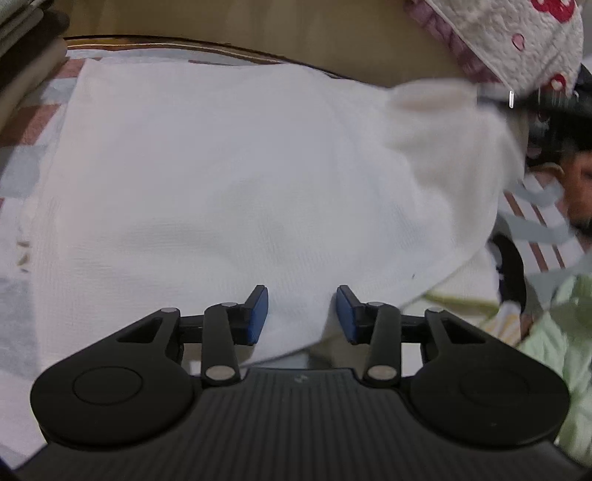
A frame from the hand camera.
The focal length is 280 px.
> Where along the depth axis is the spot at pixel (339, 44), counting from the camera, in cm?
39.4 centimeters
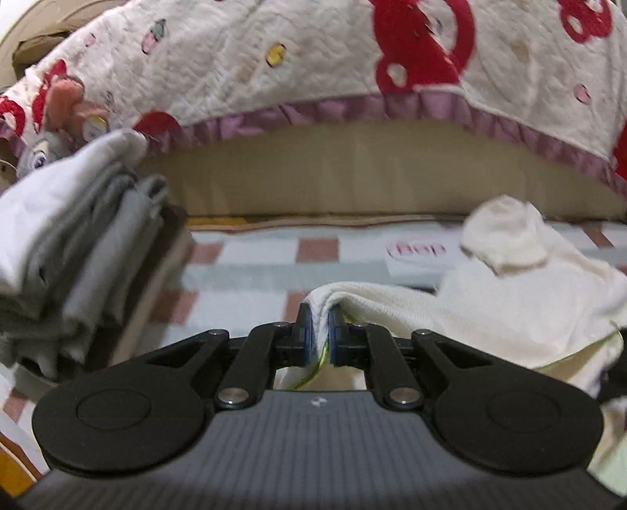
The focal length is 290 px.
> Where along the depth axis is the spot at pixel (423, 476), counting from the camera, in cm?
3.8 centimeters
